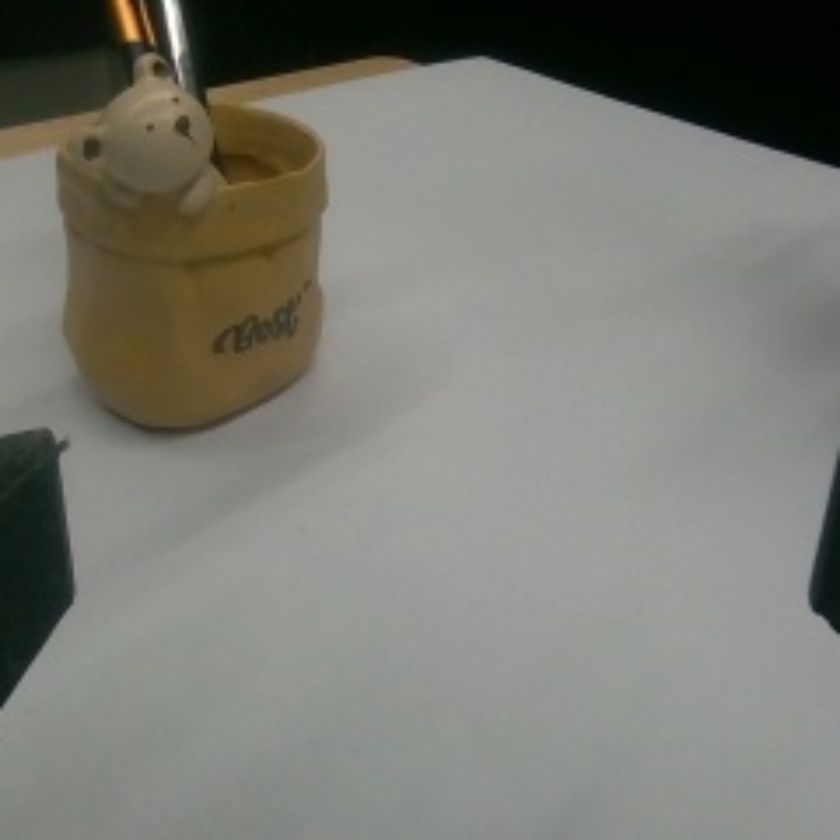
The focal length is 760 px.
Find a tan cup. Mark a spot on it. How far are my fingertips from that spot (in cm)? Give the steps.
Where the fingertips would meet: pixel (430, 471), depth ≈ 11.4 cm
Tan cup: pixel (190, 288), depth ≈ 20.9 cm
Ahead = object depth - fingertip depth = 20.9 - 11.4 = 9.5 cm
Right of the fingertips ≈ -5.8 cm
Down from the fingertips ≈ -4.4 cm
Distance = √(ahead² + right² + down²) = √(9.5² + (-5.8)² + (-4.4)²) = 12.0 cm
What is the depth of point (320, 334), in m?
0.290
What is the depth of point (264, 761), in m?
0.161
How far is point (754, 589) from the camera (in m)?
0.209
